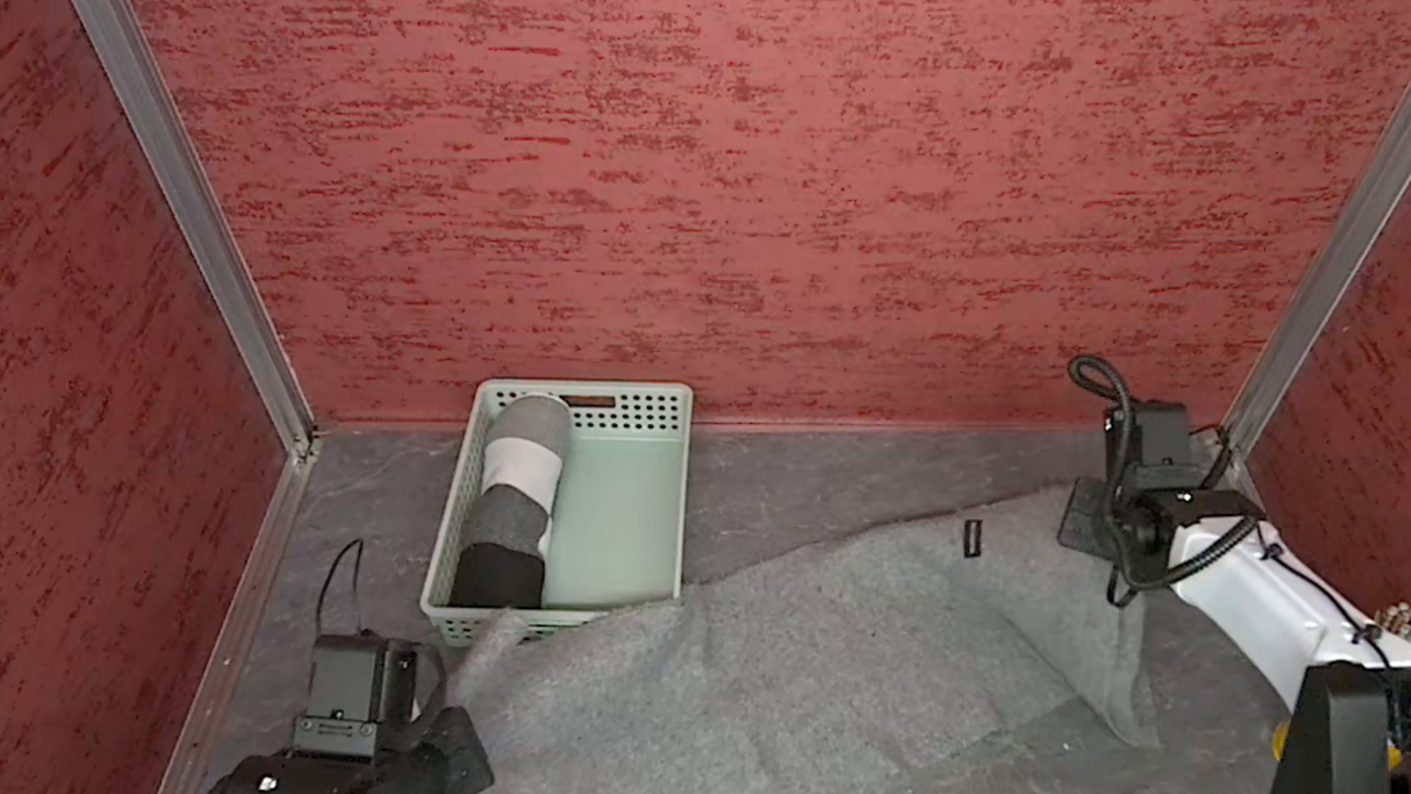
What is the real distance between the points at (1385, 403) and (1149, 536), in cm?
50.0
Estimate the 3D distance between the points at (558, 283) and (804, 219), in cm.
28.0
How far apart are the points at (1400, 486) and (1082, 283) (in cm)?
37.8
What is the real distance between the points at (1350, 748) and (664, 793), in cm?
58.2
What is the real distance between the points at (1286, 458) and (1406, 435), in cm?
21.9
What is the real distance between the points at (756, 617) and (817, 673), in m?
0.092
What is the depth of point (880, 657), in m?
1.020
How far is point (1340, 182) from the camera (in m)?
1.009
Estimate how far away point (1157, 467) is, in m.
0.755
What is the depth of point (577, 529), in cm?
113.5
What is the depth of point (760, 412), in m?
1.252
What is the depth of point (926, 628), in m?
1.041
